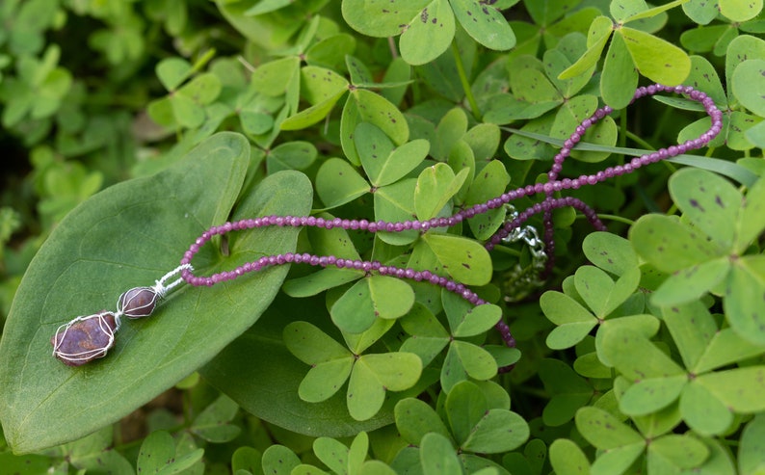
Q1. Measure how far the clover leaf near 350,369 and the beaded necklace near 143,301 are from each other. (Unit: centimeters) Roughly is fine.
A1. 8

Q2. What is the distance between the camera and the clover leaf near 350,369? (Unit: centimeters) Roughly is fine.
A2. 36

Q3. Along its longest axis, how long is the clover leaf near 350,369? (Unit: centimeters) Roughly is fine.
A3. 4

